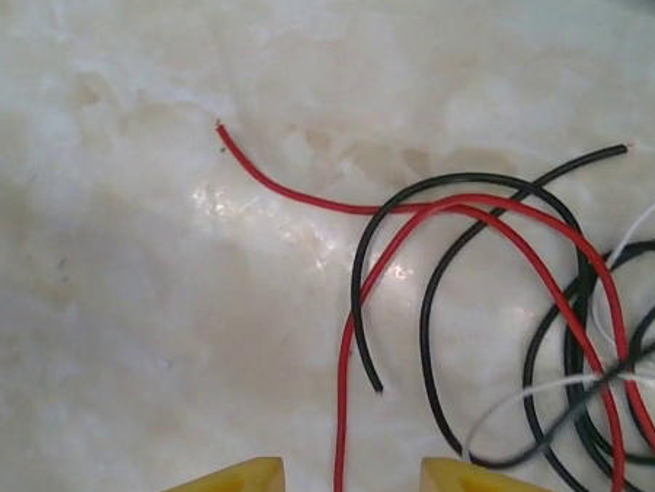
what is distance of the point at column 412, row 374 to the camera
Measure in centimeters.
19.7 centimeters
What distance is the point at column 481, row 482 from the camera at? Measure in centimeters.
7.7 centimeters
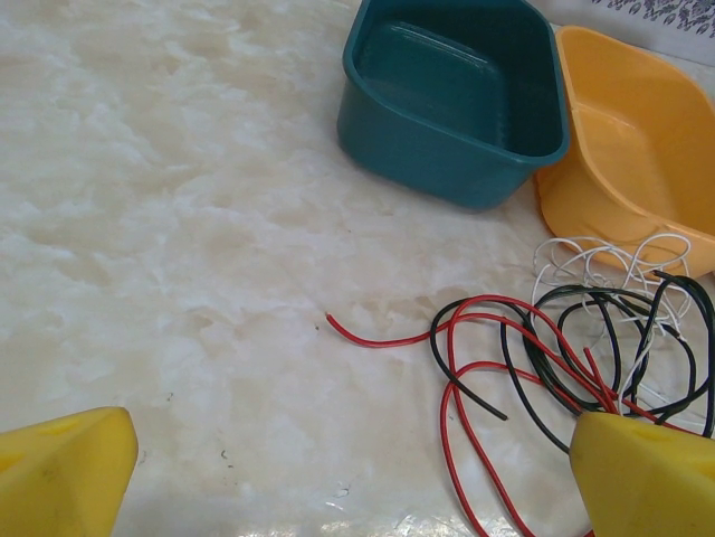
what is distance of the point at column 306, row 149 to the camera
Measure in centimeters.
31.7 centimeters
What distance is the table at column 167, row 224 from the camera at? Measure in centimeters.
25.3 centimeters
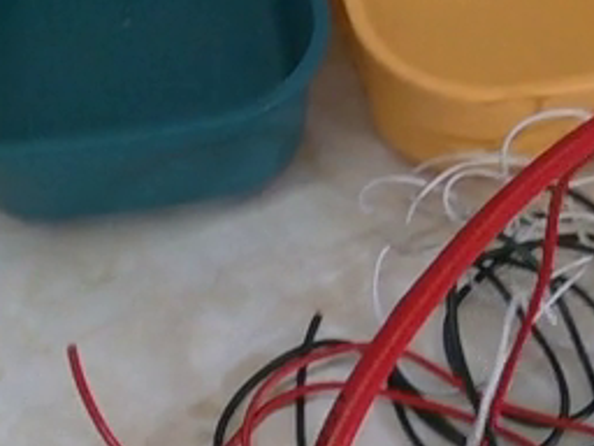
what is distance of the point at column 193, row 63 to the camera
Measure in centimeters.
41.8 centimeters
What distance is the point at column 52, row 145 from the camera at? Measure in centimeters.
31.4 centimeters
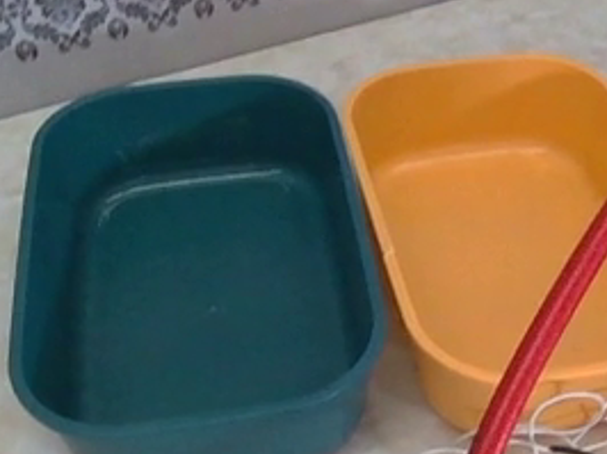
what is distance of the point at column 224, row 179 to the camera
Measure in centimeters.
57.6 centimeters
What distance is the point at column 208, row 247 from the camera at? Measure in centimeters.
53.5 centimeters
